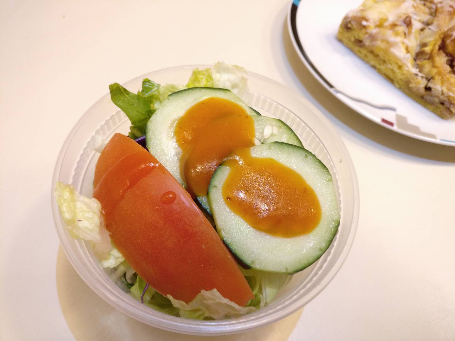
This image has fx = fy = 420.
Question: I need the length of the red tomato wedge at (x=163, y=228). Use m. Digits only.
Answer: 0.071

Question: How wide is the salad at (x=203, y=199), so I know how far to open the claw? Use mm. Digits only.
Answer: 101

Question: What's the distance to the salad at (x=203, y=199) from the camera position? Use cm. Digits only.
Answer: 16.1

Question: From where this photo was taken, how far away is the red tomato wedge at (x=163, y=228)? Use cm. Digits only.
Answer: 14.0

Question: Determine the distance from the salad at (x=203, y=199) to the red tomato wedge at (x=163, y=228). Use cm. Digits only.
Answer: 2.5

